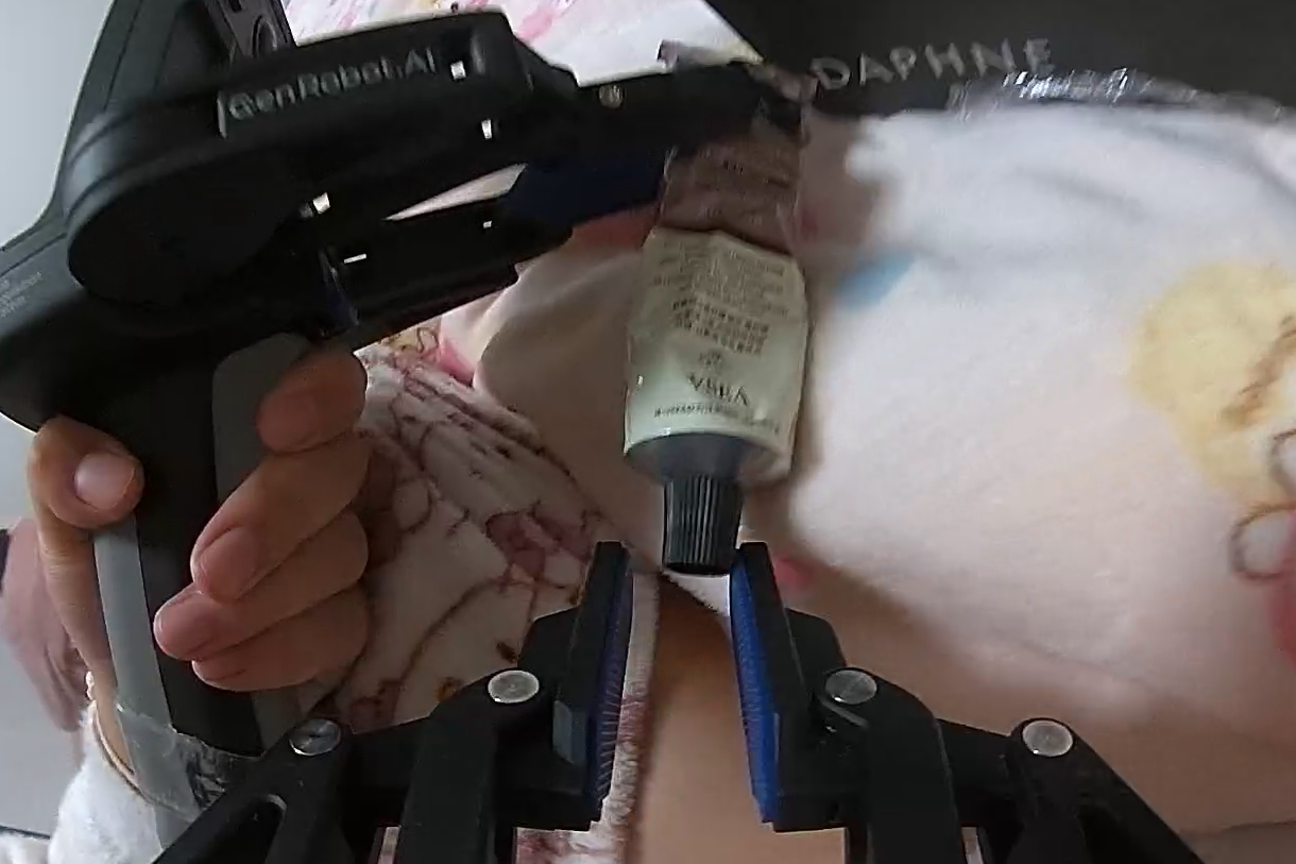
<question>Hey, how wide's the black cap seen at 701,510?</question>
<answer>1.4 cm.</answer>
<question>Measure the black cap seen at 701,510 to the hand-cream tube seen at 719,309, straight line.</question>
<answer>4.1 cm.</answer>
<question>I want to know how far the black cap seen at 701,510 is from the camera.</question>
<answer>12.2 cm.</answer>
<question>Looking at this photo, what's the depth of the hand-cream tube seen at 719,309?</question>
<answer>13.4 cm.</answer>
